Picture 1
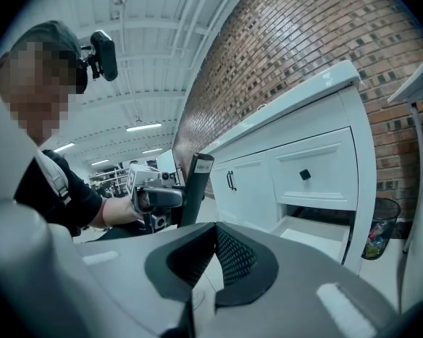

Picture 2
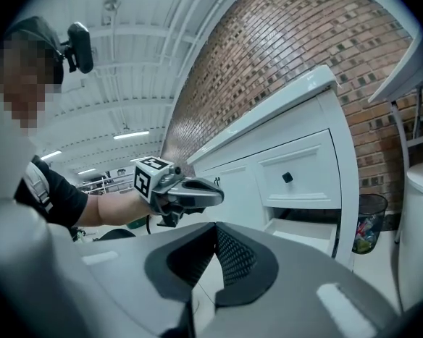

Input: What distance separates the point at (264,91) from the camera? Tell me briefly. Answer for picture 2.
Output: The depth at the point at (264,91) is 75 centimetres.
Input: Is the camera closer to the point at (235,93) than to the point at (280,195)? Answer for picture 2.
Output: Nope.
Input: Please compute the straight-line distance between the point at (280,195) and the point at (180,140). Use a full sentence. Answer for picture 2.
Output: The actual distance between the point at (280,195) and the point at (180,140) is close to 284 centimetres.
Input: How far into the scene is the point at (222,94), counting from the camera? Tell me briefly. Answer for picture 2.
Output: The depth of the point at (222,94) is 121 centimetres.
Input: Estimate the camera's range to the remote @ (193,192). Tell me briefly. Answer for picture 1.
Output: The remote @ (193,192) appears at a camera distance of 17 centimetres.
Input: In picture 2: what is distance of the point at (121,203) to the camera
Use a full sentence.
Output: From where the picture was taken, the point at (121,203) is about 23 centimetres away.
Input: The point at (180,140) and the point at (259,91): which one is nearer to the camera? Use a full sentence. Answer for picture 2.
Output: Of the point at (180,140) and the point at (259,91), the shallower in depth is the point at (259,91).
